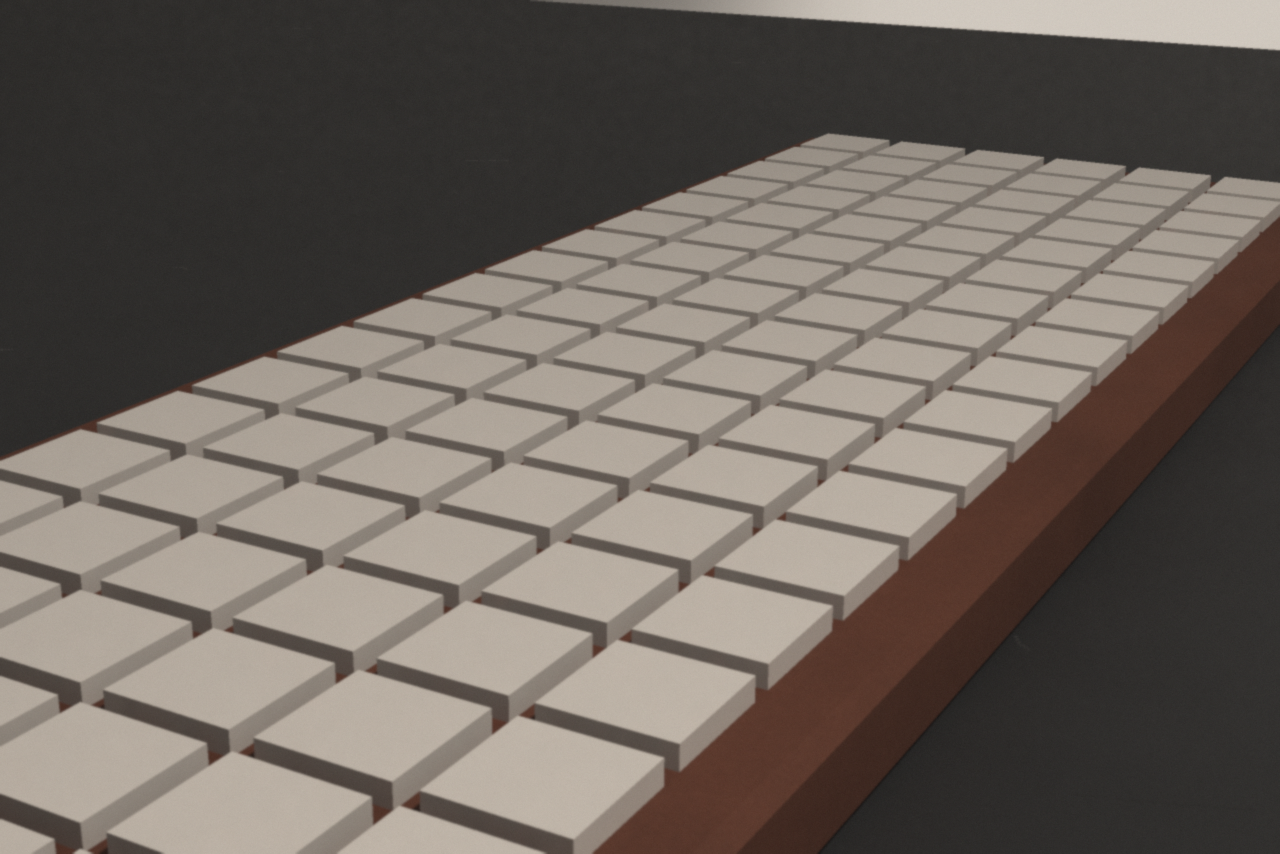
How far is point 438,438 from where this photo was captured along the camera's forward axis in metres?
0.254

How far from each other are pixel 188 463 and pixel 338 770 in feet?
0.271

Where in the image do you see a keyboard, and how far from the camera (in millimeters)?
(614, 516), 228 millimeters

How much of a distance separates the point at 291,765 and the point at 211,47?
0.563 meters

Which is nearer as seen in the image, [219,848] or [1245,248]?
[219,848]

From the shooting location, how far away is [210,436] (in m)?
0.255

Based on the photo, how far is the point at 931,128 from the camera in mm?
557

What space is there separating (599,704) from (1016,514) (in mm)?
77

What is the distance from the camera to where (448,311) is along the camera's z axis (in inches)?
12.25

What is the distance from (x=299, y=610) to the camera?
0.665 feet

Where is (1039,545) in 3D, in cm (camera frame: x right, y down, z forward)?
(5.0, 1.5, 23.8)

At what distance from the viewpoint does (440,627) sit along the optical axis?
199mm

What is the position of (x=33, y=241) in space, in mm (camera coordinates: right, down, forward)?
(-135, -41, 422)

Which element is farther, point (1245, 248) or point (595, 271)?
point (1245, 248)

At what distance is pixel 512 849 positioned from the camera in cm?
15.9

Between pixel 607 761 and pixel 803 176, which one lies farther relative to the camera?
pixel 803 176

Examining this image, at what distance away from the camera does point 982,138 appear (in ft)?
1.782
